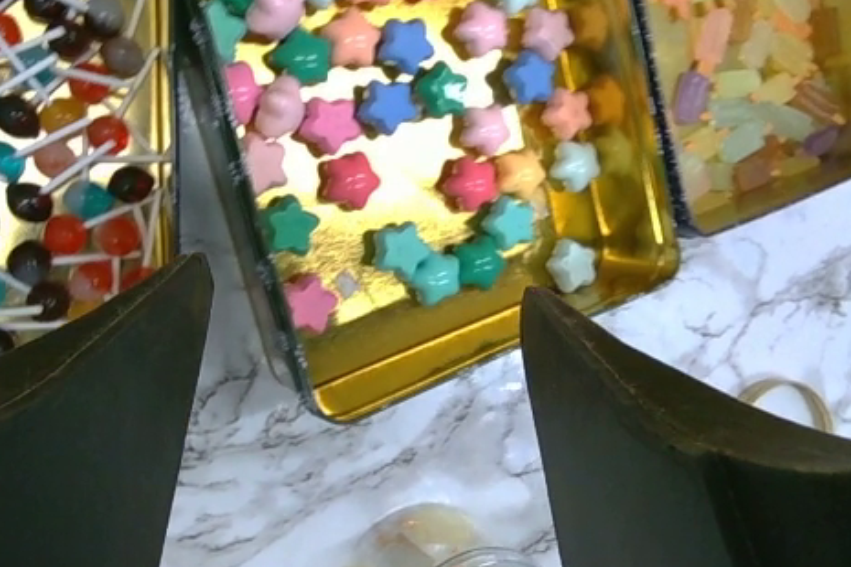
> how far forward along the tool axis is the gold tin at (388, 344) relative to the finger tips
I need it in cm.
7.2 centimeters from the fingertips.
